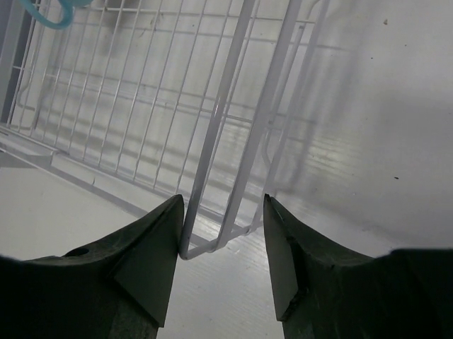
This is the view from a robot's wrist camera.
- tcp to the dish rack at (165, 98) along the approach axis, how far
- 0.181 metres.
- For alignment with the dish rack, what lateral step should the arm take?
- 0.071 metres to the left.
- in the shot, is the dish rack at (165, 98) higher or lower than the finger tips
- Higher.
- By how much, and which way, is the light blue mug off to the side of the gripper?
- 0.182 metres to the left.
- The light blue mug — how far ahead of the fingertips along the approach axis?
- 0.248 metres.
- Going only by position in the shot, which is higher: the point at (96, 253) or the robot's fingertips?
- The robot's fingertips.
